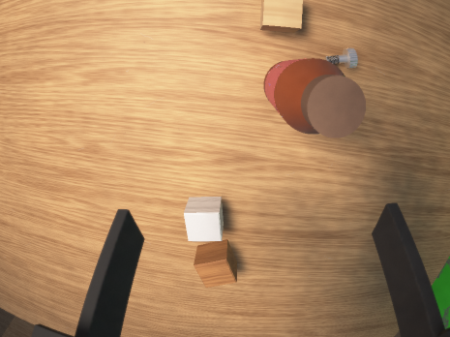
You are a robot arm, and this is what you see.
(1) How far ahead, along the approach direction, is the bolt from the gripper fingers, in mm? Reply in plain English.
Solution: The forward distance from the fingertips along the tool axis to the bolt is 170 mm.
(2) Would the hand remain short of the bottle following a 32 mm forward move along its axis?
Solution: Yes
(3) Suppose you drive the end effector forward by 100 mm. Would you still come up short of the cube near (281, 11)?
Solution: Yes
(4) Along the approach axis only, how far from the fingertips to the block near (216, 263), in mm? Reply in plain English.
Solution: The fingertips would draw even with the block near (216, 263) after a forward move of 76 mm.
(5) how far sideways is the bottle from the tool tip
Measure in mm. Reply in plain English.
Solution: The side-to-side move that centers the gripper on the bottle is 29 mm to the right.
